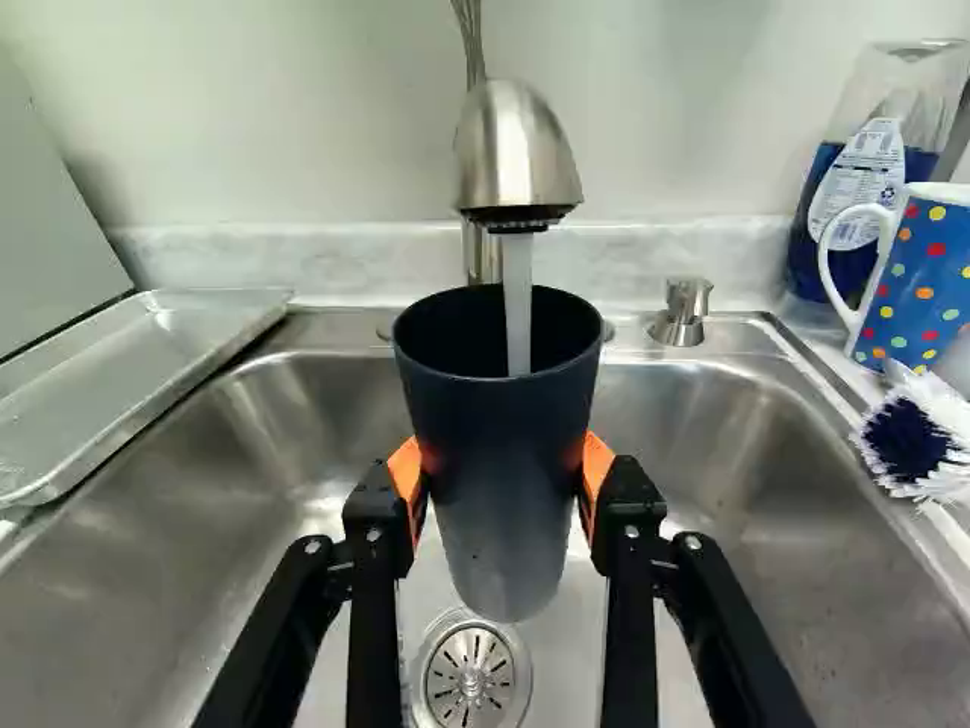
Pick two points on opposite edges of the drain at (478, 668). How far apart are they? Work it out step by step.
Actual size ~ 11.1 cm
Edges: (414, 668), (529, 668)
Apparent size = 529 - 414 = 115 px
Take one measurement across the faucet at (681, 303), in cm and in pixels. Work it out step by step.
Actual size ~ 6.5 cm
Edges: (675, 344), (685, 278)
Apparent size = sqrt((685 - 675)**2 + (344 - 278)**2) = 67 px
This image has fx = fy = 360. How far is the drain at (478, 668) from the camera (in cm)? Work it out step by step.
Depth = focal length * actual size / apparent size = 360 * 11.1 / 115 = 34.7 cm
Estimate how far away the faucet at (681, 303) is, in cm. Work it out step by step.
Depth = focal length * actual size / apparent size = 360 * 6.5 / 67 = 34.9 cm
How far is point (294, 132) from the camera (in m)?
0.41
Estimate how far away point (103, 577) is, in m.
0.26
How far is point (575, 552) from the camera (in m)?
0.42
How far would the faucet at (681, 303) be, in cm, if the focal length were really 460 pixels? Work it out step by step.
Depth = focal length * actual size / apparent size = 460 * 6.5 / 67 = 44.6 cm
